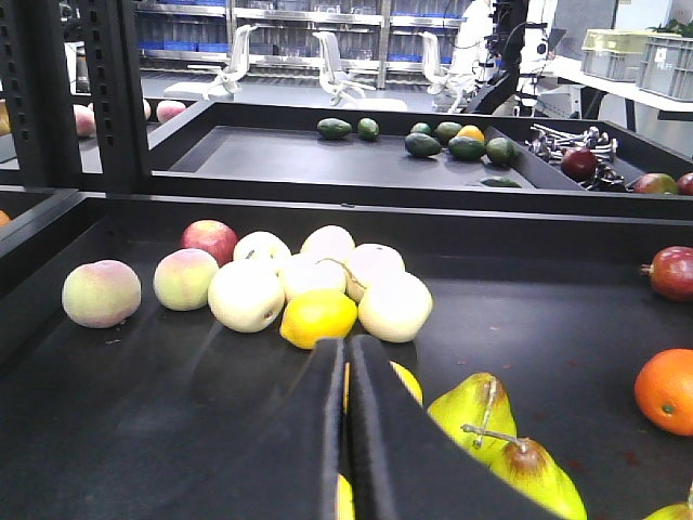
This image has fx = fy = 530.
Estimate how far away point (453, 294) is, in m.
0.731
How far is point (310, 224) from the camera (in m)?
0.824
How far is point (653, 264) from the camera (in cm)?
74.7
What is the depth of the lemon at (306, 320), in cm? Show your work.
Actual size ≈ 8.8 cm
Opposite edges: (280, 330), (354, 303)
Size in the image = √((354 − 280)² + (330 − 303)²) = 79 px
Depth = focal length × actual size ÷ size in the image = 530 × 8.8 ÷ 79 = 59.0 cm
